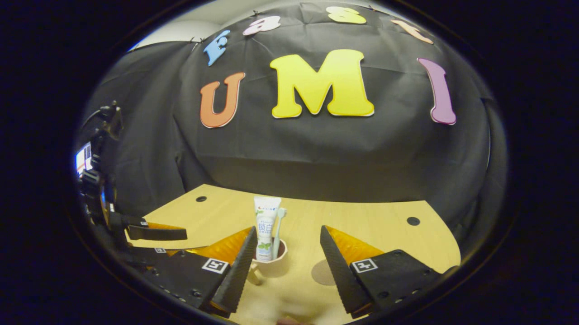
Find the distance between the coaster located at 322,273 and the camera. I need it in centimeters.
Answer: 22.1 cm
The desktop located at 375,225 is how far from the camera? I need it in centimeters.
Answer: 35.7 cm
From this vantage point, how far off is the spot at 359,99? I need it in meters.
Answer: 0.386 m
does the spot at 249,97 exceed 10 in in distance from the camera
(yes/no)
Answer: yes
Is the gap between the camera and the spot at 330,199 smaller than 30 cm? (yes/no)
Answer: no
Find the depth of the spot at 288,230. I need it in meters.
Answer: 0.382 m
